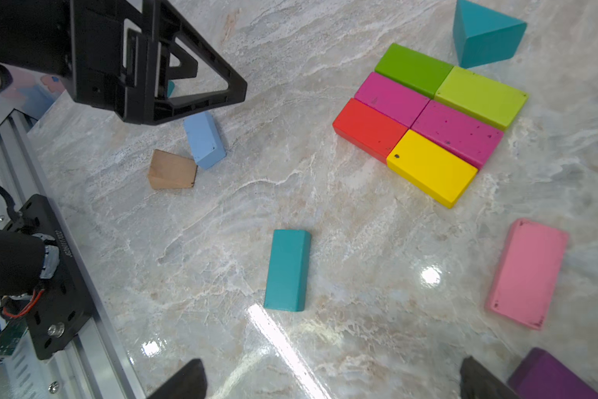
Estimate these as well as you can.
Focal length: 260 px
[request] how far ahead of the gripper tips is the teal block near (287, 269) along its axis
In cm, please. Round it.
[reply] 11 centimetres
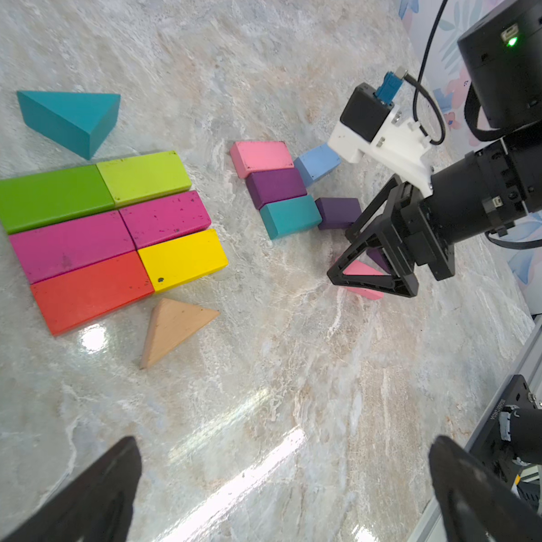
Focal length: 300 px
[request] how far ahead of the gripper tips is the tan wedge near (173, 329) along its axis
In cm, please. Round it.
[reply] 10 centimetres
